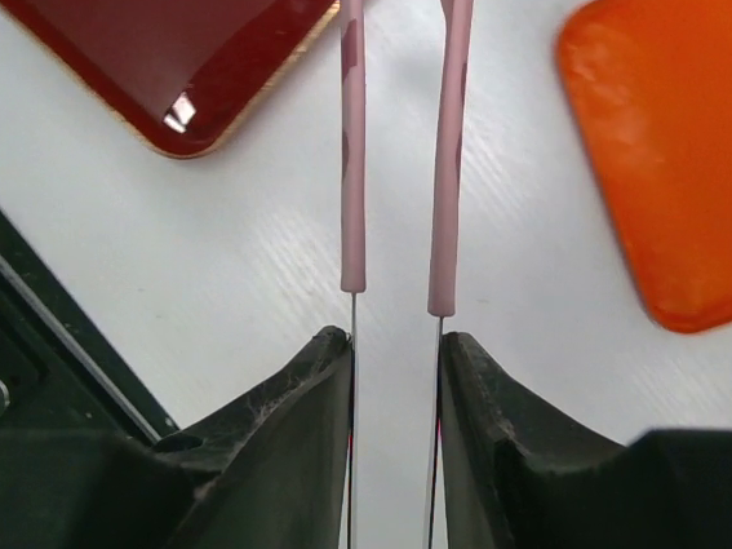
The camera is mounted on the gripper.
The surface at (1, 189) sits 331 millimeters from the camera.
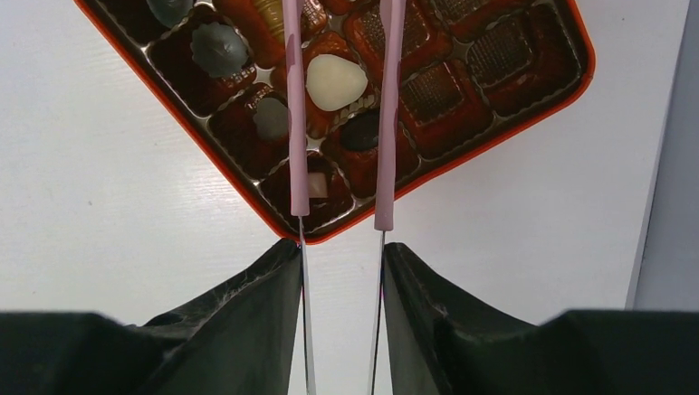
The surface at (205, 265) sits 318 millimeters from the camera.
